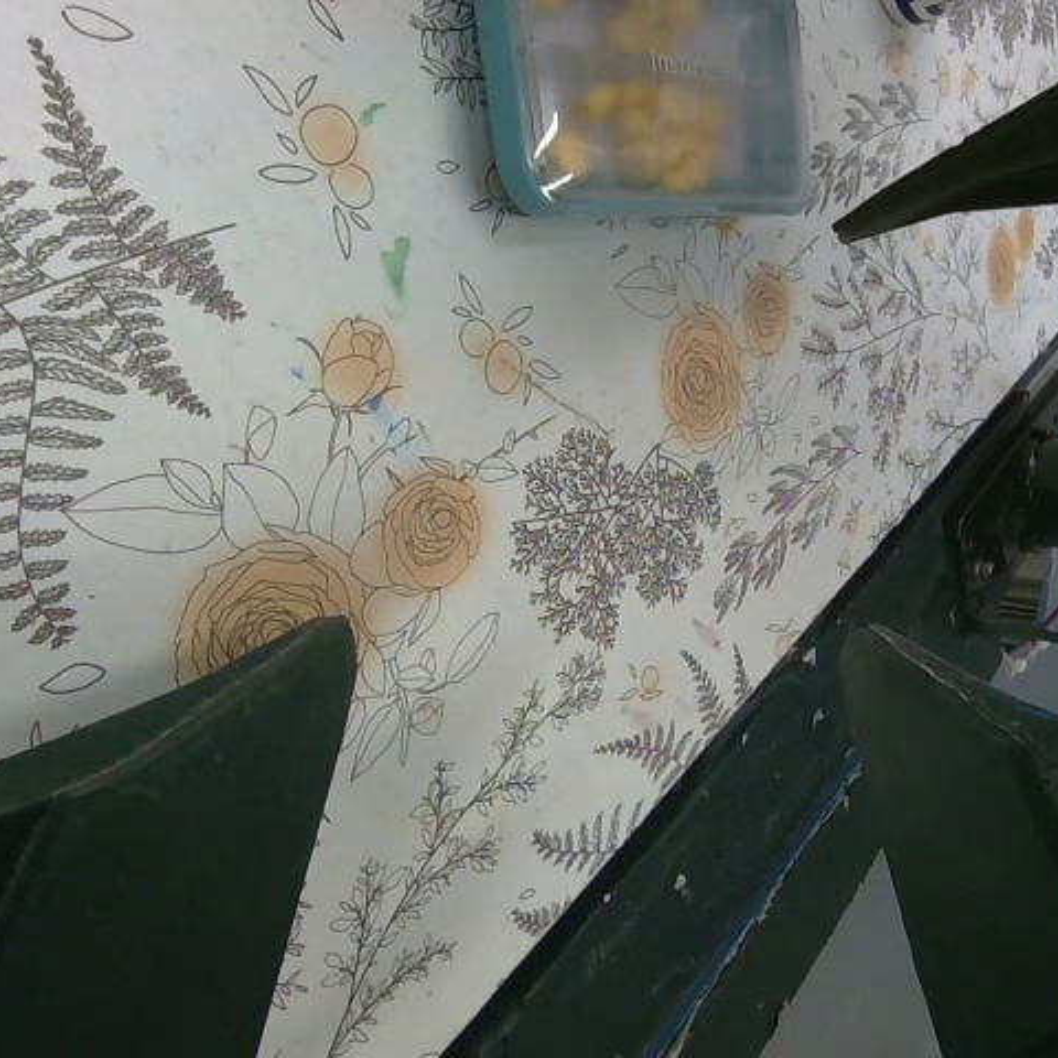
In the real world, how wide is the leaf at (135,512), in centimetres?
about 1.3 cm
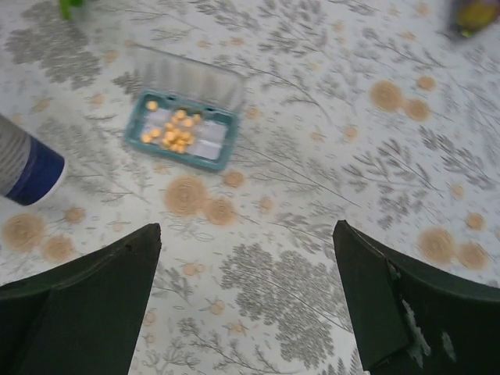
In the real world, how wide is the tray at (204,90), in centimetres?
about 11.4 cm
